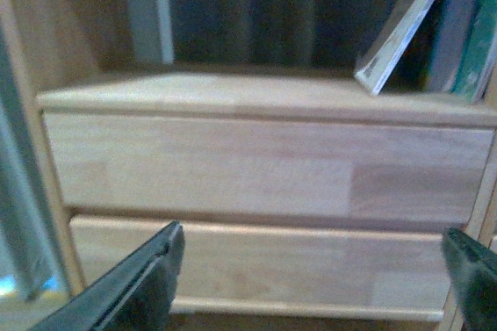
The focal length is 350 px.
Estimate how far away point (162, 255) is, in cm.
8.4
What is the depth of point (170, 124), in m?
0.421
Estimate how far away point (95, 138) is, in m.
0.434
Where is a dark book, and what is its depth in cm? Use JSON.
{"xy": [457, 17], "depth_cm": 44.8}
